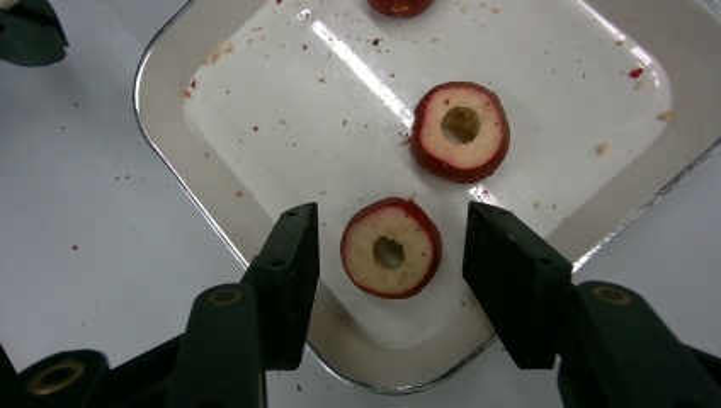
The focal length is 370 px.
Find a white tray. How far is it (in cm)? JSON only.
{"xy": [281, 85], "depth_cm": 13.9}
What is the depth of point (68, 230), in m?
0.15
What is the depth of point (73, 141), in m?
0.16
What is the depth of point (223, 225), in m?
0.12
